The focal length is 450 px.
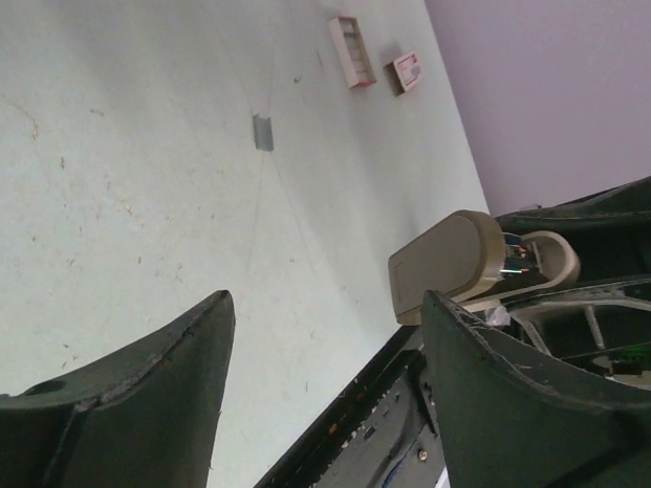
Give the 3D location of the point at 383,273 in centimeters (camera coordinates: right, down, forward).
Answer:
(5.7, 2.9, 44.2)

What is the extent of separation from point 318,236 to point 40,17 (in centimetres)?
22.8

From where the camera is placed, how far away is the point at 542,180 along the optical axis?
27.17 inches

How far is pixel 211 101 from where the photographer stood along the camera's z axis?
0.312 metres

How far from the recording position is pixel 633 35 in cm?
56.8

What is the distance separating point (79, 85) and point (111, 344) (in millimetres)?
139

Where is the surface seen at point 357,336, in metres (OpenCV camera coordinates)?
(0.028, 0.081, 0.393)

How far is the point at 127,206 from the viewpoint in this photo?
25.2 cm

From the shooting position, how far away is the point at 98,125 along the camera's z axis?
0.811 feet

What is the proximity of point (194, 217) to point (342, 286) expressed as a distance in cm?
15.1

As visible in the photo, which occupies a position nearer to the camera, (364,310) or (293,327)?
(293,327)

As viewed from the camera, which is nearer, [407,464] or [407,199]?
[407,464]

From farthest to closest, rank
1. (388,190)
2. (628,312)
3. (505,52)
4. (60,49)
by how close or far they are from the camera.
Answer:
1. (505,52)
2. (388,190)
3. (60,49)
4. (628,312)

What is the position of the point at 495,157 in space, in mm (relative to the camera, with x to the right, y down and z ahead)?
(272, -138, 716)

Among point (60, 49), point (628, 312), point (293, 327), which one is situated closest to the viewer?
point (628, 312)

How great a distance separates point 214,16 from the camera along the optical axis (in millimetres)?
328

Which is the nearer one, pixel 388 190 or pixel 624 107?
pixel 388 190

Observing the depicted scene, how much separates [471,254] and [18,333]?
19.7cm

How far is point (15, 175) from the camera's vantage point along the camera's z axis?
0.696 feet

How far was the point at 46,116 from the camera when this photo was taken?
0.228m

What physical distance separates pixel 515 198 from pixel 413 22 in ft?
1.038

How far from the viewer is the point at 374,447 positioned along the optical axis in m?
0.379

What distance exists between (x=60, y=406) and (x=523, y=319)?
16.7cm
